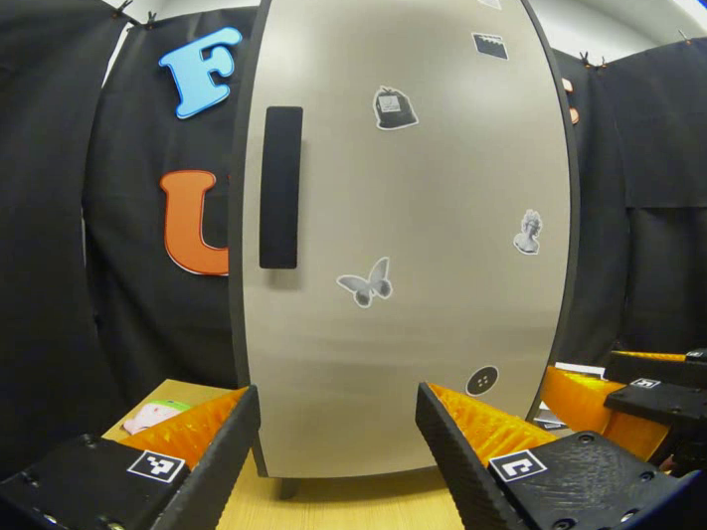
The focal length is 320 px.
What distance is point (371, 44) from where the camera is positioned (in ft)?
0.87

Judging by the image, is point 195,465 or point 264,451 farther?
point 264,451

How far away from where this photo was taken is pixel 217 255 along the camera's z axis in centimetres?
71.6

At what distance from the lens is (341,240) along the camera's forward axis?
0.957 feet

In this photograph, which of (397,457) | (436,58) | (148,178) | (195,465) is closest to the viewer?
(195,465)

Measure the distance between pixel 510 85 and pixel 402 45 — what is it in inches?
5.67

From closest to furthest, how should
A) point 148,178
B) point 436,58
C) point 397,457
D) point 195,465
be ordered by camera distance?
point 195,465
point 436,58
point 397,457
point 148,178

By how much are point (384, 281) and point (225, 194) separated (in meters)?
0.58

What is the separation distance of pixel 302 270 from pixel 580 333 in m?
1.09

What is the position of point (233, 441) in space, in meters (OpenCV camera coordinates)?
(-0.047, 0.080, 0.100)

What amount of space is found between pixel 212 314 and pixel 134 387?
421mm

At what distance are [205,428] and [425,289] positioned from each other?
0.25 meters

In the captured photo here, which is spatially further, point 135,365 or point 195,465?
point 135,365

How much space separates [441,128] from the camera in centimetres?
28.9

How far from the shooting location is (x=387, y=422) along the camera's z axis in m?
0.32

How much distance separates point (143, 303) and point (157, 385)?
28.7 cm

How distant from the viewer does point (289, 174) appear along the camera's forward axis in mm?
260

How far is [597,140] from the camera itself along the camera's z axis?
32.64 inches

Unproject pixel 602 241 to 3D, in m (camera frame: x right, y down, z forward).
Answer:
(0.901, -0.084, 0.875)

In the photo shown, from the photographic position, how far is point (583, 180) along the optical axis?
860 mm

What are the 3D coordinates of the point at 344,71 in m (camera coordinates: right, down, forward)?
(-0.008, -0.226, 0.267)

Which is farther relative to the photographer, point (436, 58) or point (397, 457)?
point (397, 457)

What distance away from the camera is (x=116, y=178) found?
2.158 ft
